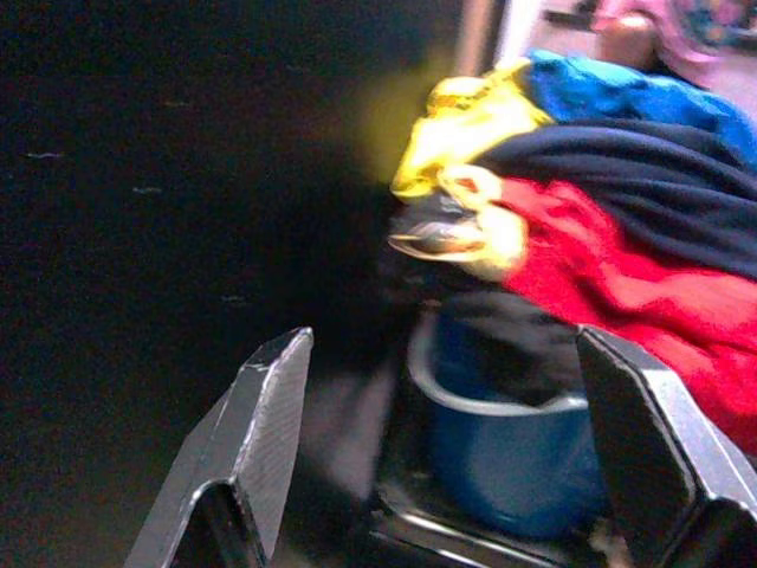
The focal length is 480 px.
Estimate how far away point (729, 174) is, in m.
0.41
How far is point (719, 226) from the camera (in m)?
0.39
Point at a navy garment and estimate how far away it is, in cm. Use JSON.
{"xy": [681, 200], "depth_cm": 39.9}
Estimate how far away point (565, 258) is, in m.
0.33
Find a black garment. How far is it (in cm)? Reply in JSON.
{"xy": [524, 348], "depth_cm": 31.6}
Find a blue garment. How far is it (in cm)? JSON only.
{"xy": [571, 88], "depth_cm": 50.0}
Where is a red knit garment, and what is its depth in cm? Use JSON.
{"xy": [587, 272], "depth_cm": 32.7}
